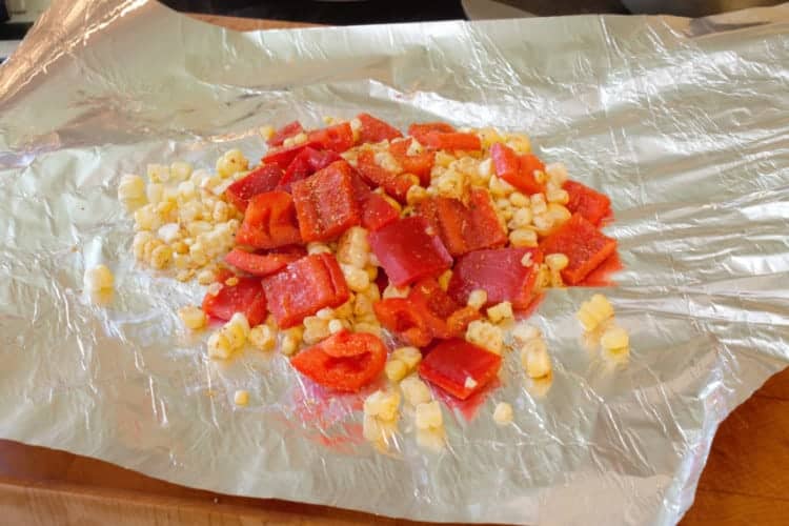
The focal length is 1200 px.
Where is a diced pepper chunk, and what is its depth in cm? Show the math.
Pixel: (343, 361)
Opposite edges: (294, 366), (385, 356)
Apparent size = √((385 - 294)² + (366 - 356)²) = 92 px
Physical size ≈ 3.0 cm
Depth = focal length · physical size / apparent size = 1200 · 3.0 / 92 = 39.1 cm
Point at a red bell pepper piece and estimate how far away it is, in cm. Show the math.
Pixel: (496, 276)
Opposite edges: (449, 280), (535, 274)
Apparent size = √((535 - 449)² + (280 - 274)²) = 86 px
Physical size ≈ 2.9 cm
Depth = focal length · physical size / apparent size = 1200 · 2.9 / 86 = 40.5 cm
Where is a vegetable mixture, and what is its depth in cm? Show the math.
Pixel: (377, 257)
Opposite edges: (90, 274), (608, 257)
Apparent size = √((608 - 90)² + (274 - 257)²) = 518 px
Physical size ≈ 18.0 cm
Depth = focal length · physical size / apparent size = 1200 · 18.0 / 518 = 41.7 cm
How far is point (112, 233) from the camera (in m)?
0.446
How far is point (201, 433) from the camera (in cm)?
36.9
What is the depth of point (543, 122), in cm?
48.7
